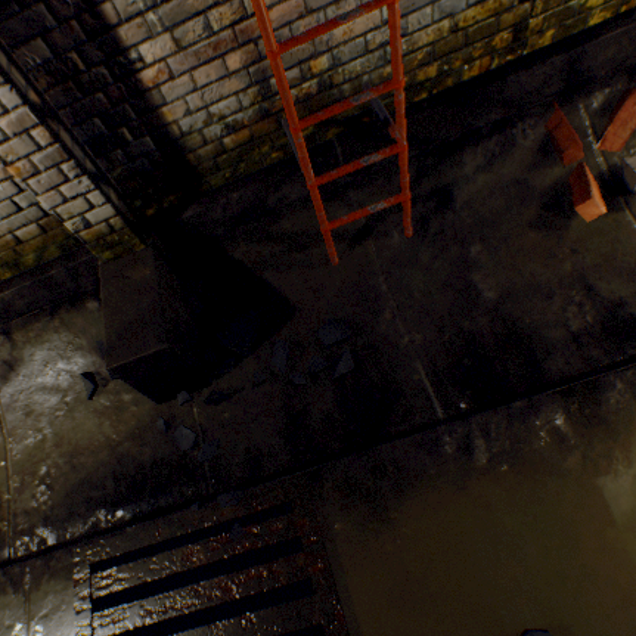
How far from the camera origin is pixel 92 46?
1.90 meters

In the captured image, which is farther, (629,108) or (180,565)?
(629,108)

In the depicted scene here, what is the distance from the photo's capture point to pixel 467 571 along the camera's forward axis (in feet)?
7.02

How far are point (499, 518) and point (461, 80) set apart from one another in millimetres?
2189

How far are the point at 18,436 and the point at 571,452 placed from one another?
3087 millimetres

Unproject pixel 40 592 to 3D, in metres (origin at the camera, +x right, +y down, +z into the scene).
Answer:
(-1.58, 1.57, 2.43)

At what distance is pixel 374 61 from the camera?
2379 mm

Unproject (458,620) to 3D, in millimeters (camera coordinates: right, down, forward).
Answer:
(601, 1329, 2052)

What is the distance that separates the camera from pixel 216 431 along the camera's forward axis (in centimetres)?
255

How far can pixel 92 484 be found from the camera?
100 inches

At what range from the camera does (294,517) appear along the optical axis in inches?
92.9

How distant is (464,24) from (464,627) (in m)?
2.72

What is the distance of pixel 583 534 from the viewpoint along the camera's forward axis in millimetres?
2140

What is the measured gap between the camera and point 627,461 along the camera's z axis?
7.41ft

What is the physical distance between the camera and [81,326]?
2.78 metres

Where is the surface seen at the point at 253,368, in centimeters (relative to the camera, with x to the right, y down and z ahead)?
(-38, 30, 266)

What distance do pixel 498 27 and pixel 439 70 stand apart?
0.97 feet

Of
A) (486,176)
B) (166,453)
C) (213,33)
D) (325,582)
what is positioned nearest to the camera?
(213,33)

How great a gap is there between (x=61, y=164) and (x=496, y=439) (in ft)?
7.90

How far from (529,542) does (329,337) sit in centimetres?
133

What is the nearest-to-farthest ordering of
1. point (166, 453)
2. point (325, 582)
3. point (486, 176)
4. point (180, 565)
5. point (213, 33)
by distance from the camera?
point (213, 33) < point (325, 582) < point (180, 565) < point (166, 453) < point (486, 176)

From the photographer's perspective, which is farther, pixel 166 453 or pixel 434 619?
pixel 166 453

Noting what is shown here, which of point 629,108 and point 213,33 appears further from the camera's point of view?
point 629,108
